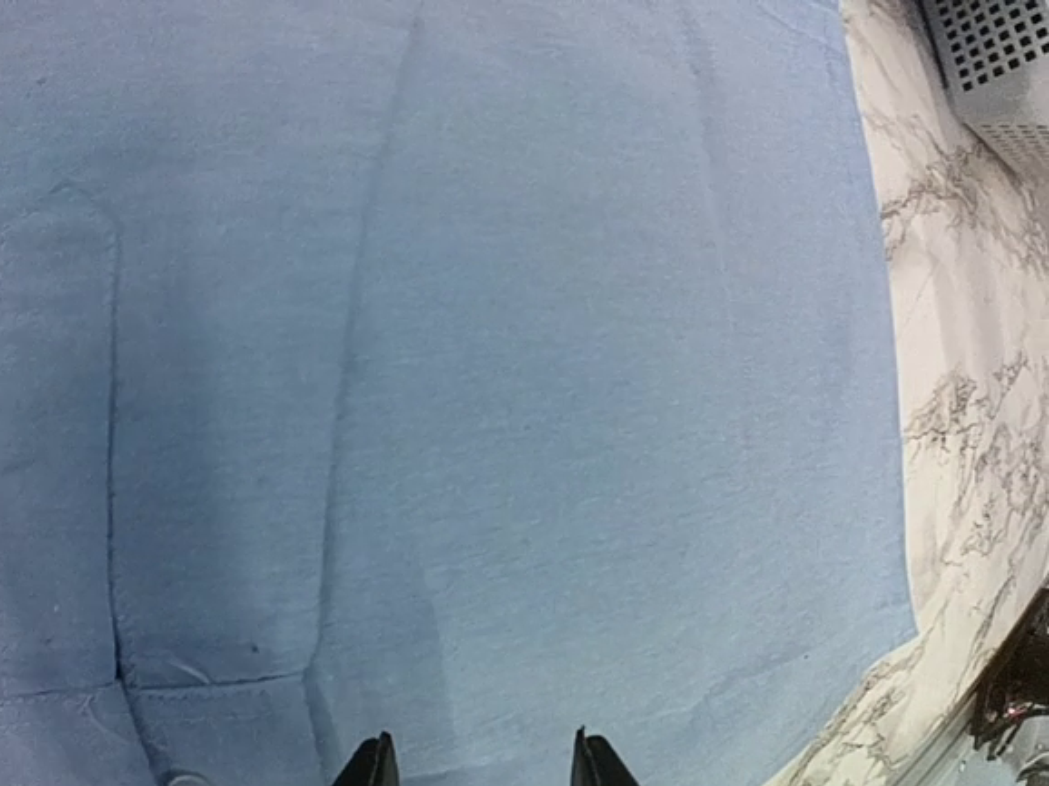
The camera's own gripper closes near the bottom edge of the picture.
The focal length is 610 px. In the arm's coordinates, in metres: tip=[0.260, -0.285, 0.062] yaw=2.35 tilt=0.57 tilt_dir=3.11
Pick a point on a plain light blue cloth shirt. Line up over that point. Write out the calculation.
Plain light blue cloth shirt: at (405, 367)
Spot straight below the gripper: (390, 657)
Gap right in the image ≈ 0.007 m
Gap up in the image ≈ 0.071 m
Image right, in the arm's axes = (cos(yaw), sin(yaw)) = (cos(2.35), sin(2.35)) = (-0.703, 0.711)
Image up, in the arm's axes = (-sin(yaw), cos(yaw)) = (-0.711, -0.703)
Move = gap right × image right + gap up × image up = 0.007 × (-0.703, 0.711) + 0.071 × (-0.711, -0.703) = (-0.055, -0.045) m
Goal = tip + move = (0.260, -0.285) + (-0.055, -0.045) = (0.205, -0.330) m
Distance to move = √((-0.055)² + (-0.045)²) = 0.071 m
Lined up already (within 0.02 m)? 0.071 ≥ 0.02, so no
